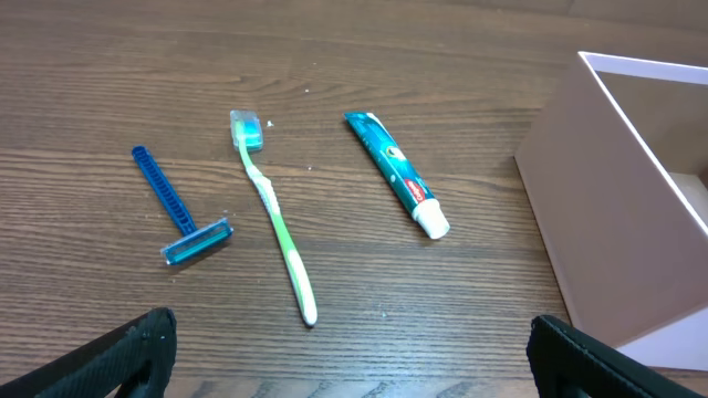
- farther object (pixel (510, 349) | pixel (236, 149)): pixel (236, 149)
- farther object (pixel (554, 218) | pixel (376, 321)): pixel (554, 218)
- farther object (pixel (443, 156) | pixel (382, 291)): pixel (443, 156)
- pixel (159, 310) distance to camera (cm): 9
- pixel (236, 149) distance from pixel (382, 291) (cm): 17
